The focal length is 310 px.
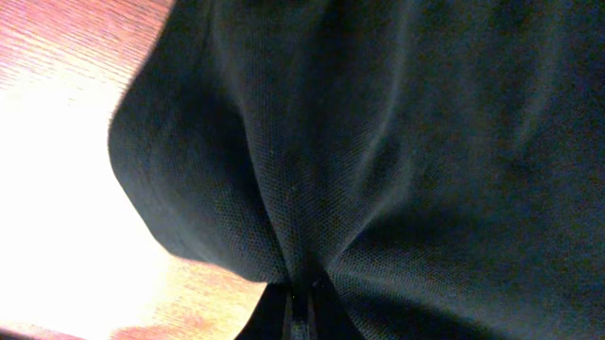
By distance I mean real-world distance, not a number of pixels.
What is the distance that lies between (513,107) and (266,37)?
137 millimetres

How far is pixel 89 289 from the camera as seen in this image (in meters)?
0.206

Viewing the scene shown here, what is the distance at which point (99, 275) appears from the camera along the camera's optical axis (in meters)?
0.202

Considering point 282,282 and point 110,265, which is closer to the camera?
point 282,282

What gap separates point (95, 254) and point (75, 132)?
81mm

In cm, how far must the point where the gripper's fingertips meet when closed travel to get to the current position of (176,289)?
14.6

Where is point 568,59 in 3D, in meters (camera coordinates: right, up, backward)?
(0.139, 0.058, -0.159)

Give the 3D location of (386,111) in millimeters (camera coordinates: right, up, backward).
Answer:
(41, 30, -154)

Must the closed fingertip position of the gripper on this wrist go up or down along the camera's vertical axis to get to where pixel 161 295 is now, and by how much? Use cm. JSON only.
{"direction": "down", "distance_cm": 5.1}

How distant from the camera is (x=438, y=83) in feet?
0.520

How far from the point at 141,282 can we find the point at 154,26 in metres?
0.159

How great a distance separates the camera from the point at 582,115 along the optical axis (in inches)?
6.52

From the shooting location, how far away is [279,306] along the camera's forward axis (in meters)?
0.067

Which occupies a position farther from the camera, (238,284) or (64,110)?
(238,284)

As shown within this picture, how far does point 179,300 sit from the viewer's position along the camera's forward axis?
208mm

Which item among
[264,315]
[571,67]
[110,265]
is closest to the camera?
[264,315]

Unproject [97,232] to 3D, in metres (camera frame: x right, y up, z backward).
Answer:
(-0.129, -0.039, -0.190)

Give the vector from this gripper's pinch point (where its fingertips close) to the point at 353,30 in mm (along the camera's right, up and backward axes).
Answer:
(25, 100, -50)

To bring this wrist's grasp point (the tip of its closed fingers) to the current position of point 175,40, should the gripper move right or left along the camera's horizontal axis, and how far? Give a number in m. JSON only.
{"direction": "left", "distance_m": 0.062}

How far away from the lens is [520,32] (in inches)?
6.12

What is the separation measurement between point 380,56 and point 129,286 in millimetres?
212

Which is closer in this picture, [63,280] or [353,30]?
[353,30]

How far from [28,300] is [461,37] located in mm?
318

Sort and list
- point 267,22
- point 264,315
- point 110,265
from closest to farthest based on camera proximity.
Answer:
point 264,315 → point 267,22 → point 110,265

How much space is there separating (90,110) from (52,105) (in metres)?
0.020

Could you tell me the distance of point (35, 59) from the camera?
155 mm

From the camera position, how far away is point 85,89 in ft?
0.524
